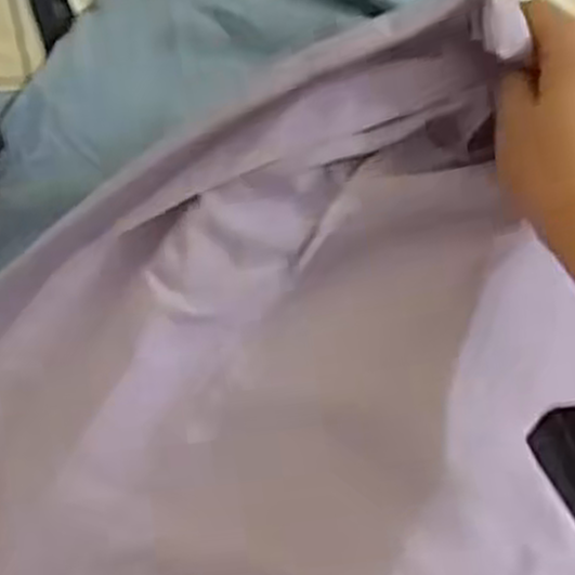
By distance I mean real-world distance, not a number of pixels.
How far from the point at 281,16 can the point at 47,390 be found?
30.2 centimetres

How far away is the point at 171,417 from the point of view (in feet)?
1.455

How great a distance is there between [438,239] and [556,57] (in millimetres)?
100

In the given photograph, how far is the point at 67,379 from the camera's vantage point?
1.450 feet

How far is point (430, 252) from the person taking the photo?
489 mm

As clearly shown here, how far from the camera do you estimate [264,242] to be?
0.474m

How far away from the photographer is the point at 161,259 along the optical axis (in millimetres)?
468

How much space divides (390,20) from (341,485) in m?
0.226

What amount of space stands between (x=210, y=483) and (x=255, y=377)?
6.2 cm

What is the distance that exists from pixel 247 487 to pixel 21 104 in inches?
12.32

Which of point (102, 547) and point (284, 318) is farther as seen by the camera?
point (284, 318)

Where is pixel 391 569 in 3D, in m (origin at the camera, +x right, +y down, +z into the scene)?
(0.053, 0.143, 0.436)

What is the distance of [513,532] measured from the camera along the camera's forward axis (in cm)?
45.7

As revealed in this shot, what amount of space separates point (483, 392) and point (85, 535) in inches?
8.54

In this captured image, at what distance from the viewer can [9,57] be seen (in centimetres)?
59.5

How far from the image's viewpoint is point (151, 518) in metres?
0.424

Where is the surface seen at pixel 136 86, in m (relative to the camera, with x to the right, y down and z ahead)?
(-0.102, -0.132, 0.596)

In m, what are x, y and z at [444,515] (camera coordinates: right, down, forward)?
(0.079, 0.117, 0.446)

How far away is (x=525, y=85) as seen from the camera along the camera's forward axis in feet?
1.500
